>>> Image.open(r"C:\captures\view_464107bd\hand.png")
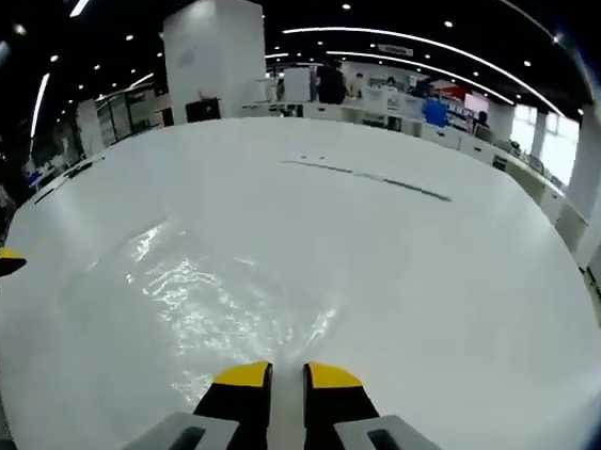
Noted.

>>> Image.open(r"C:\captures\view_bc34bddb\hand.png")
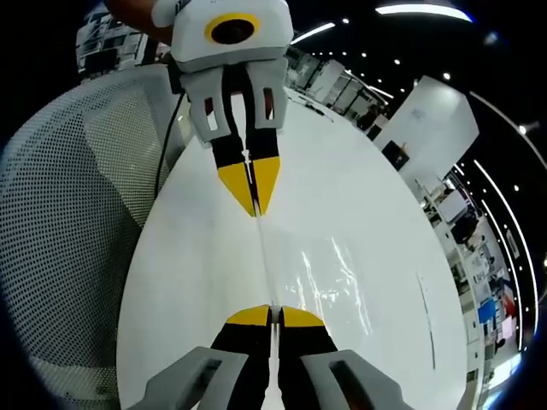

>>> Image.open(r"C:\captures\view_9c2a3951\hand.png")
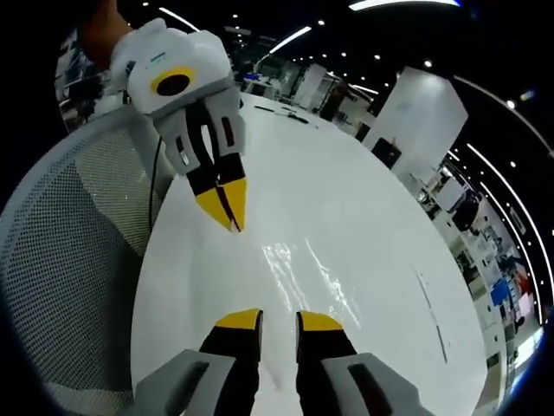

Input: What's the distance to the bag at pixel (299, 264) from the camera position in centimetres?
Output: 26.6 cm
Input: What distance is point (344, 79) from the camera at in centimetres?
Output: 381.8 cm
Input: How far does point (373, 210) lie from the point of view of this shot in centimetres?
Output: 50.6 cm
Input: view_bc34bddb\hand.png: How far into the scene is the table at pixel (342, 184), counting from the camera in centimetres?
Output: 43.6 cm
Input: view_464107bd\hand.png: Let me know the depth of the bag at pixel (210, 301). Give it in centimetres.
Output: 15.5 cm
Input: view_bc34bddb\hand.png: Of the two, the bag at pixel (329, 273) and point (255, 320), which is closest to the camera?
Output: point (255, 320)
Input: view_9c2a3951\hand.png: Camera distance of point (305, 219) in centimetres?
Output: 34.5 cm
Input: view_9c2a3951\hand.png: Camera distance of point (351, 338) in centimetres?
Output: 20.4 cm
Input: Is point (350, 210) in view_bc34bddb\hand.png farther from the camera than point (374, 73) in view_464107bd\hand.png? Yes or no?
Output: no
